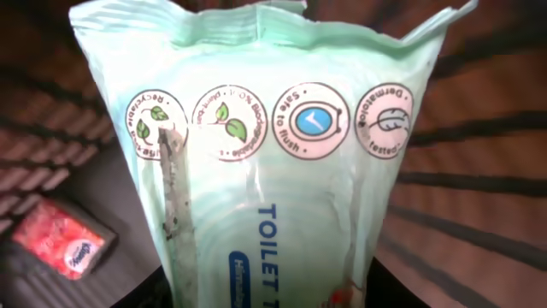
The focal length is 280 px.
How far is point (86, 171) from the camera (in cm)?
28.7
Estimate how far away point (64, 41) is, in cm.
15.6
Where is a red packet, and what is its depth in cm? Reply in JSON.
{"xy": [62, 244], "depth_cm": 26.1}
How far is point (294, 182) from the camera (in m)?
0.070
